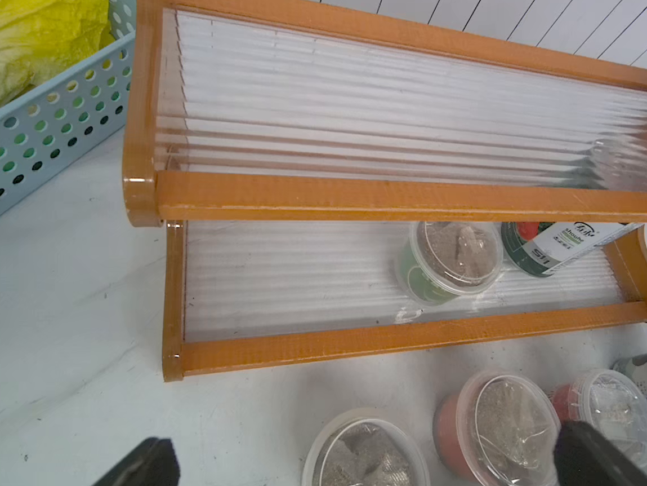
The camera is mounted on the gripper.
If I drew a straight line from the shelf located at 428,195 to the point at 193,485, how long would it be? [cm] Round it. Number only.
23
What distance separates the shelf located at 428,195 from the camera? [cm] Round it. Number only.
20
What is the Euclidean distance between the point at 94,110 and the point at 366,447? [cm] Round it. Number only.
30
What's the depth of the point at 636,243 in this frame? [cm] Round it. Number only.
41
